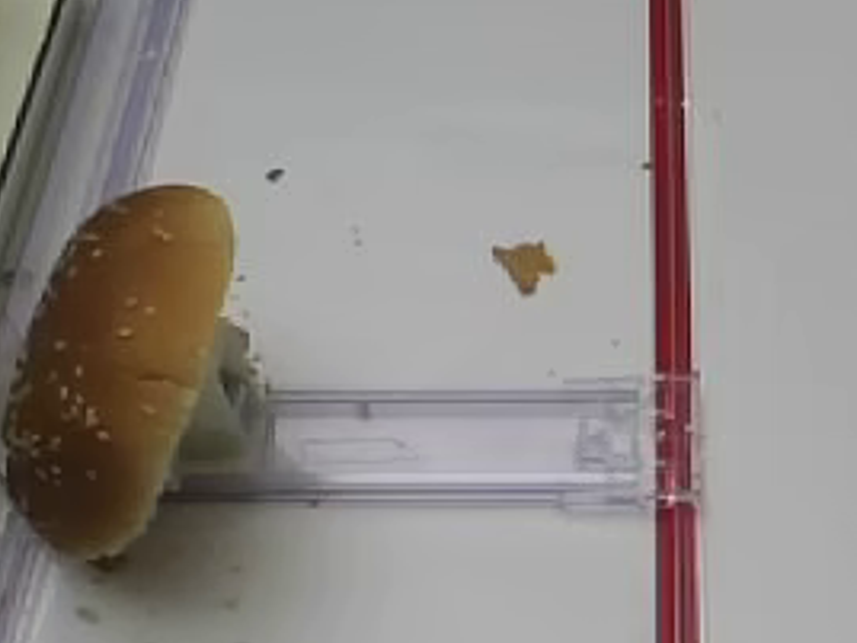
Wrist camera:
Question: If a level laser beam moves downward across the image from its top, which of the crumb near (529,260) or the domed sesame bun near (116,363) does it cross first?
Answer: The crumb.

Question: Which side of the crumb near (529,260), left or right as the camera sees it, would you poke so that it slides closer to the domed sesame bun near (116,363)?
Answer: Right.

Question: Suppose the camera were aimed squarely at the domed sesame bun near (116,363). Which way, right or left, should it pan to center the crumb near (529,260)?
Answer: Right.

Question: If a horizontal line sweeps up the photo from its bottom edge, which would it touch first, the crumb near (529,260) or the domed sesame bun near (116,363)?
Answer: The domed sesame bun.

